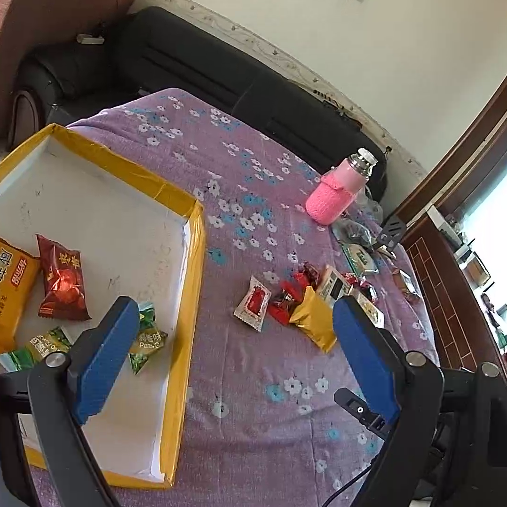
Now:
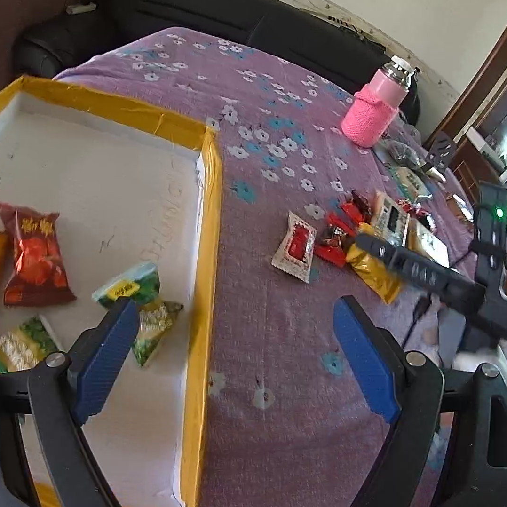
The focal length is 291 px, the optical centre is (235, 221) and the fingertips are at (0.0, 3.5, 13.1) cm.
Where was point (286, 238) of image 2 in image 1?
[247, 296]
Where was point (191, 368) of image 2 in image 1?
[172, 378]
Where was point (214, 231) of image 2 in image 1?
[196, 284]
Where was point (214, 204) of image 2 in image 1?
[196, 264]
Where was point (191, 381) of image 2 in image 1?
[172, 387]
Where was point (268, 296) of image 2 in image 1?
[228, 337]
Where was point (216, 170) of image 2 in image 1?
[200, 237]
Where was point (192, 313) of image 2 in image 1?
[174, 341]
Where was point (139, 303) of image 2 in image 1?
[143, 328]
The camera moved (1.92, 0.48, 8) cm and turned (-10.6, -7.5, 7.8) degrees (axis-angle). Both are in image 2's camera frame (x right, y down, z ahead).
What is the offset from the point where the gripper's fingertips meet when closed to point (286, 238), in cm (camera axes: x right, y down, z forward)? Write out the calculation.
Match in image 1: (247, 296)
Lens distortion: small
Corrected for the turn = (247, 296) rotated by (10.6, 7.5, -7.8) degrees = (291, 237)
Disparity in x = 291 - 286 = 5 px, too small to triangulate
Depth by eye ≈ 27.0 cm
Right of the camera = (x - centre x) × depth / focal length = (286 - 235) × 27.0 / 291 = 4.7 cm
Down from the camera = (y - centre y) × depth / focal length = (238 - 221) × 27.0 / 291 = 1.6 cm
From the fingertips = (right, down, depth) - fingertips = (4.7, 1.6, 27.0) - (0.0, 3.5, 13.1) = (4.7, -1.9, 13.9) cm
Between the fingers? no
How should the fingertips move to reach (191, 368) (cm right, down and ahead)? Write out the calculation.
Match in image 1: (172, 378)
Lens distortion: too large to triangulate
Depth by eye ≈ 15.7 cm
Right of the camera ≈ -2.6 cm
Down from the camera ≈ 8.8 cm
From the fingertips = (right, down, depth) - fingertips = (-2.6, 8.8, 15.7) - (0.0, 3.5, 13.1) = (-2.6, 5.3, 2.6) cm
Between the fingers? no
